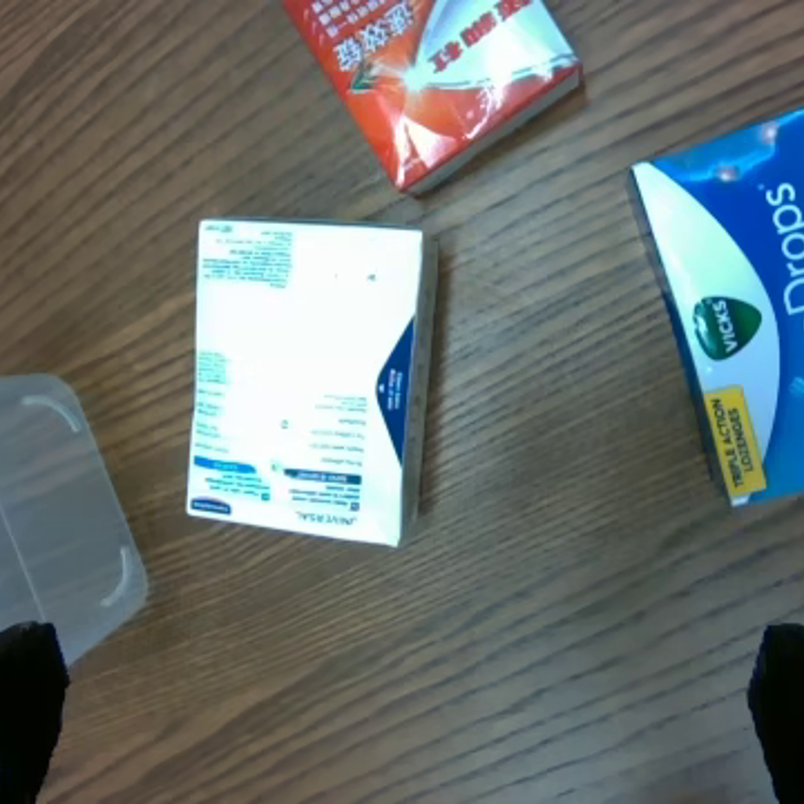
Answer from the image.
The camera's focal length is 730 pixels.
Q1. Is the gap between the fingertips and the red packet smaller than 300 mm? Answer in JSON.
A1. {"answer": true}

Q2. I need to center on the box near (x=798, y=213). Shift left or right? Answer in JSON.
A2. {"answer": "right"}

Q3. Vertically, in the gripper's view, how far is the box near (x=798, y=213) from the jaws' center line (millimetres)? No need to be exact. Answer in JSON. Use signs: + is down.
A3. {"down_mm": -32}

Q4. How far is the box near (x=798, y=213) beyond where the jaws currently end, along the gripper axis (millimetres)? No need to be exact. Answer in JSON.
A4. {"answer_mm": 148}

